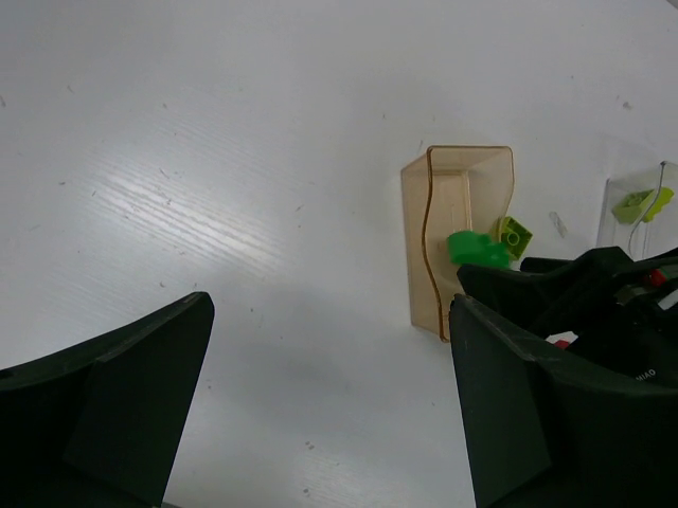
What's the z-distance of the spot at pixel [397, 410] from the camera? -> 0.390 m
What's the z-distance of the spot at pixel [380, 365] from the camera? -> 0.387 m
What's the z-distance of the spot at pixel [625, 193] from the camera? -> 0.452 m
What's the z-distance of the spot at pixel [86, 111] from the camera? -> 0.330 m
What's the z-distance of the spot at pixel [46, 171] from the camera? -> 0.321 m
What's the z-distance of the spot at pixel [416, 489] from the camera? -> 0.393 m
